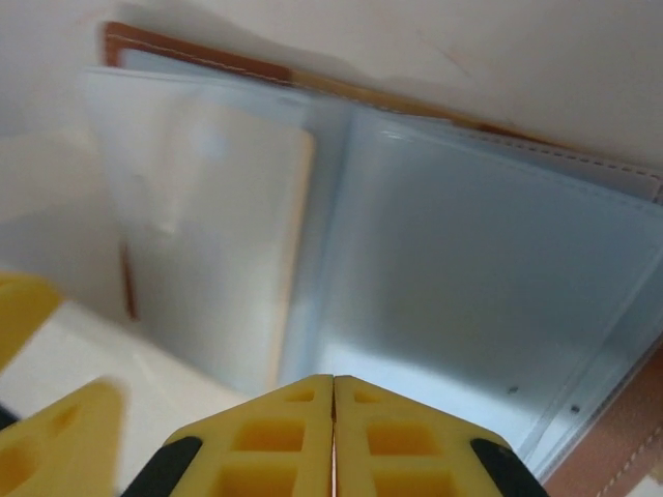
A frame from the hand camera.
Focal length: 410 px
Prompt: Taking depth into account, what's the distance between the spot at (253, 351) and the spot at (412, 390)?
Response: about 5.2 centimeters

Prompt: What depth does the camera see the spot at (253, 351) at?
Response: about 13.1 centimeters

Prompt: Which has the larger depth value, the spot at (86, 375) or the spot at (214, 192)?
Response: the spot at (86, 375)

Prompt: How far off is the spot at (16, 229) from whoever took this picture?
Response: about 18.4 centimeters

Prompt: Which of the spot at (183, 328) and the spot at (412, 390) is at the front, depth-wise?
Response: the spot at (412, 390)

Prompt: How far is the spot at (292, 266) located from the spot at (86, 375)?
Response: about 16.3 centimeters

